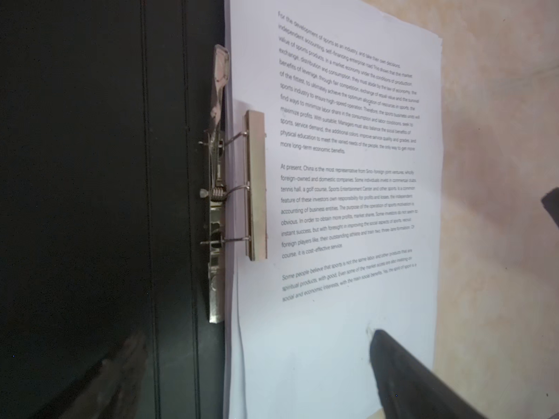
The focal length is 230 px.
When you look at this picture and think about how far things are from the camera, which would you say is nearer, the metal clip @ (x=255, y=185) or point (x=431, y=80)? the metal clip @ (x=255, y=185)
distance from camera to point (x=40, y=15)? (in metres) 0.084 metres
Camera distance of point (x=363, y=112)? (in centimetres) 18.9 centimetres
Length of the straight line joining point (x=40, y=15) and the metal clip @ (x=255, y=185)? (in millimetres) 109 millimetres
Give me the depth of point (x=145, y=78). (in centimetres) 10.5 centimetres
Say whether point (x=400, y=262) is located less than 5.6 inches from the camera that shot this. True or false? false
